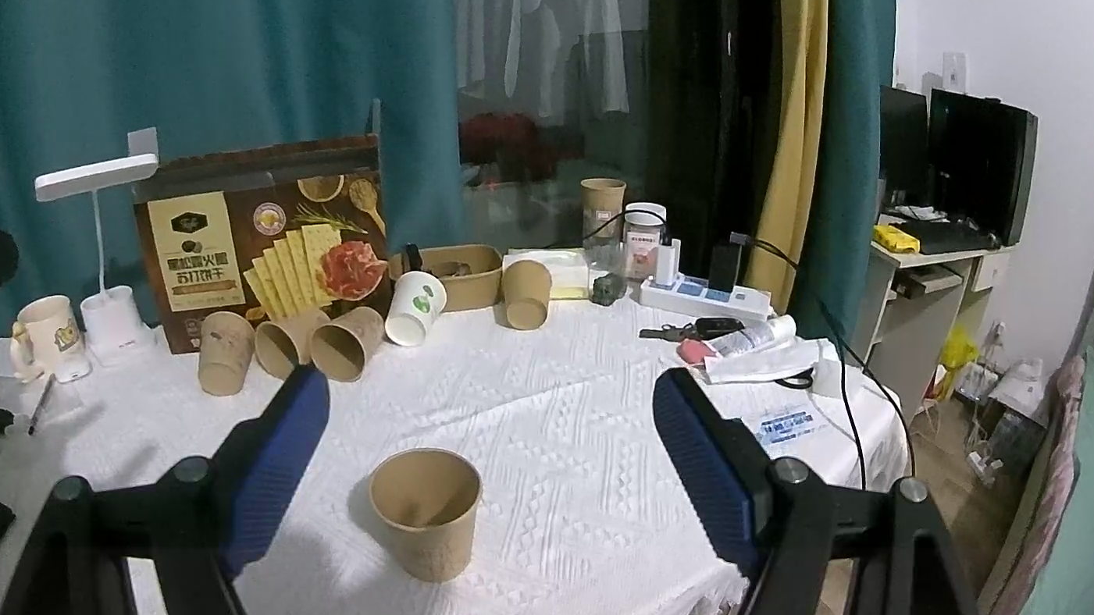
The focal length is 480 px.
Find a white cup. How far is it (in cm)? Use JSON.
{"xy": [418, 303], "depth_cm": 60.3}
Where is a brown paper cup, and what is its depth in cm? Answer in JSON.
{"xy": [426, 494], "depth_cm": 31.8}
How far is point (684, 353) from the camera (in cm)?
54.0
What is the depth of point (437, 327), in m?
0.649
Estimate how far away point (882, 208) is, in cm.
109.4
